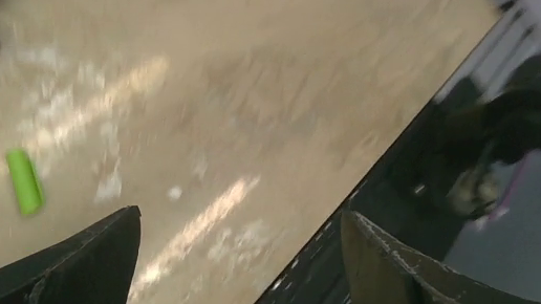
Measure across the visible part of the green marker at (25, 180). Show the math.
True span ≈ 4.5 cm
Edge pixels: (17, 149), (34, 212)
Apparent span = √((34 − 17)² + (212 − 149)²) = 65 px
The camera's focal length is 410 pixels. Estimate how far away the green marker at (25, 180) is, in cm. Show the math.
Distance = focal length × true span / apparent span = 410 × 4.5 / 65 = 28.4 cm
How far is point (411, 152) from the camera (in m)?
0.455
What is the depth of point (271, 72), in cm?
39.4
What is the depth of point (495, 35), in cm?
61.0
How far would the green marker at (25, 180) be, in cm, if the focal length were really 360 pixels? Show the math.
Distance = focal length × true span / apparent span = 360 × 4.5 / 65 = 24.9 cm
